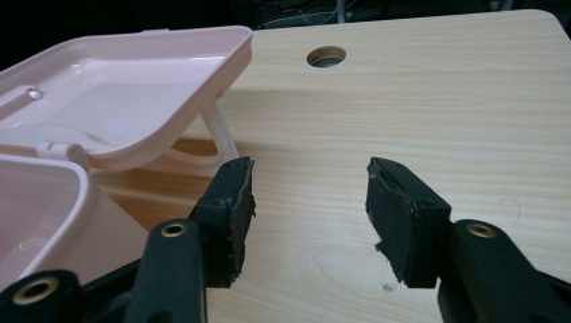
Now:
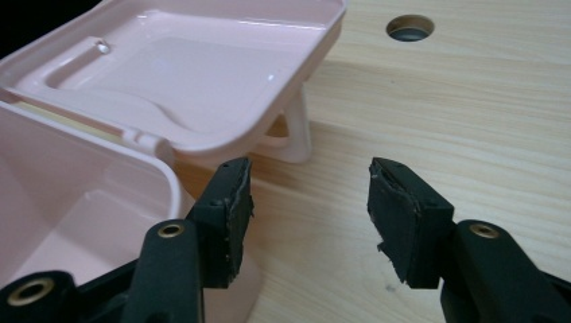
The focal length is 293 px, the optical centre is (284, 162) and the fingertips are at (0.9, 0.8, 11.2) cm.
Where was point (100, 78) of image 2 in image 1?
[31, 121]
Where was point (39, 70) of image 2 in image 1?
out of view
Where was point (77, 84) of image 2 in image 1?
[6, 127]
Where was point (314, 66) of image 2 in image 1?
[226, 83]
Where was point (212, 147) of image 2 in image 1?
[125, 147]
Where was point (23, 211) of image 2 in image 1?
out of view
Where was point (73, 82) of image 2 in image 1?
[3, 125]
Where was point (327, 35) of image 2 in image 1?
[235, 56]
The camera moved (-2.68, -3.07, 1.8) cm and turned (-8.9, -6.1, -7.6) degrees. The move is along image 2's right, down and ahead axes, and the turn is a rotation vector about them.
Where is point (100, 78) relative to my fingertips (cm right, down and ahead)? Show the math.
In image 1: (31, 121)
Lens distortion: small
With the camera's turn undone = (31, 121) rotated by (8.9, 6.1, 7.6) degrees = (82, 48)
Parallax in y = 48 - 78 = -30 px
Pixels from centre = 48 - 162 = -114 px
Depth = (focal length × move down - pixels from centre × move ahead) / parallax = (293 × (-3.07) - (-114) × 1.8) / (-30) = (-899.51 - (-205.2)) / (-30) = -694.31 / (-30) = 23.1 cm
Right of the camera = (x - centre x) × depth / focal length = (100 - 284) × 23.1 / 293 = -14.5 cm
Down from the camera = (y - centre y) × depth / focal length = (78 - 162) × 23.1 / 293 = -6.6 cm
From the fingertips = (right, down, depth) - fingertips = (-14.5, -6.6, 23.1) - (0.9, 0.8, 11.2) = (-15.4, -7.4, 11.9) cm
Is that point where the fingertips would close? no
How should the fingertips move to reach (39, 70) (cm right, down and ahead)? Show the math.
In image 1: out of view, so can't triangulate
Estimated depth ≈ 22.3 cm
Right of the camera ≈ -18.8 cm
Down from the camera ≈ -7.0 cm
From the fingertips = (right, down, depth) - fingertips = (-18.8, -7.0, 22.3) - (0.9, 0.8, 11.2) = (-19.7, -7.8, 11.1) cm
Is that point where the fingertips would close? no
